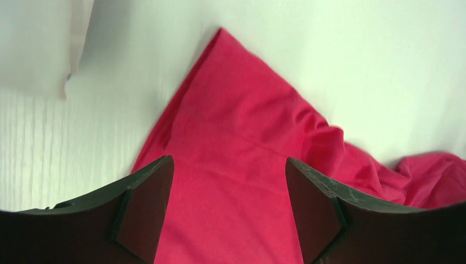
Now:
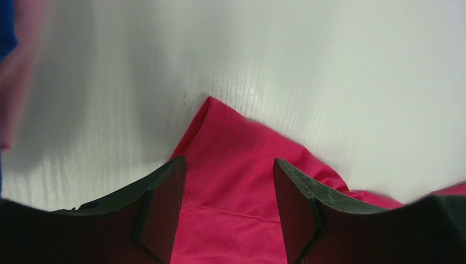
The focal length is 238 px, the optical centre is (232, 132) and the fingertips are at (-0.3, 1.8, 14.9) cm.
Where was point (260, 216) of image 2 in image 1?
[256, 141]
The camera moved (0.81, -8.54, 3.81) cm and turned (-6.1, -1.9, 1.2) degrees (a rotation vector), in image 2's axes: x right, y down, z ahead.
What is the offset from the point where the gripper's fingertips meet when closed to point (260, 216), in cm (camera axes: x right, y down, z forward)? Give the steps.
Same point in image 1: (256, 141)
Lens distortion: small
Corrected for the turn = (256, 141) rotated by (6.1, 1.9, -1.2) degrees = (264, 115)
Shift in y = 115 − 216 = -101 px
Pixels from centre = 115 − 132 = -17 px
Depth = (focal length × move down − pixels from centre × move ahead) / shift = (238 × (-8.54) − (-17) × 3.81) / (-101) = (-2032.52 − (-64.77)) / (-101) = -1967.75 / (-101) = 19.5 cm
Right of the camera = (x − centre x) × depth / focal length = (260 − 232) × 19.5 / 238 = 2.3 cm
Down from the camera = (y − centre y) × depth / focal length = (216 − 132) × 19.5 / 238 = 6.9 cm
From the fingertips = (right, down, depth) − fingertips = (2.3, 6.9, 19.5) − (-0.3, 1.8, 14.9) = (2.6, 5.1, 4.6) cm
Between the fingers? no
